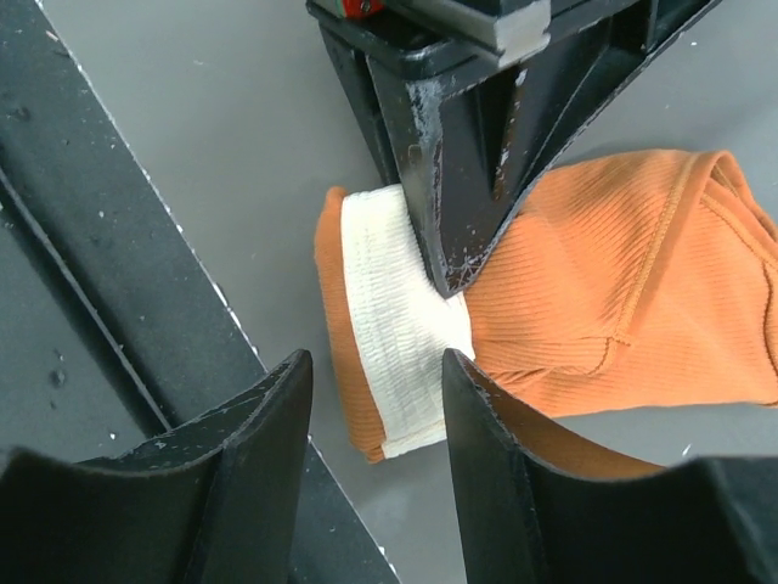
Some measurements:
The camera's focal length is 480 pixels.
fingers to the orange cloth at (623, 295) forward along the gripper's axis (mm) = 16
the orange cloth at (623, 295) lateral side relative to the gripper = right
